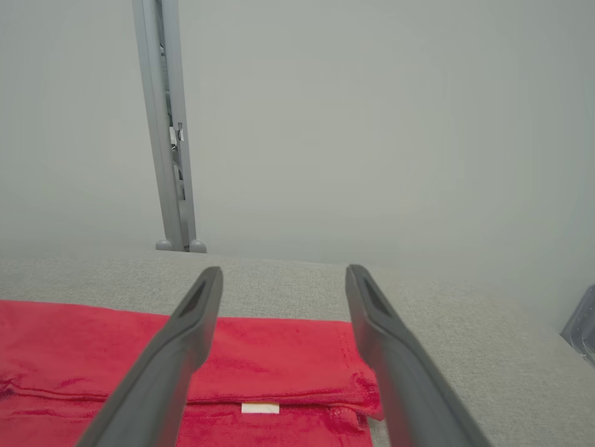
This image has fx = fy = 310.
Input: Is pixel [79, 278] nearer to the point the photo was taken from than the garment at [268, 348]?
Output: no
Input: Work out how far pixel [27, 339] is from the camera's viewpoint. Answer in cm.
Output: About 22.1cm from the camera.
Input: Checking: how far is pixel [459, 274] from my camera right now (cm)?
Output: It's roughly 73.1cm from the lens.
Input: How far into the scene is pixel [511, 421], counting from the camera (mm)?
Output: Around 232mm.
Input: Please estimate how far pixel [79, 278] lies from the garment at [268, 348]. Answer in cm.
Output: Around 25.0cm, point to point.
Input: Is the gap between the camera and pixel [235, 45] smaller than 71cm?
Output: yes
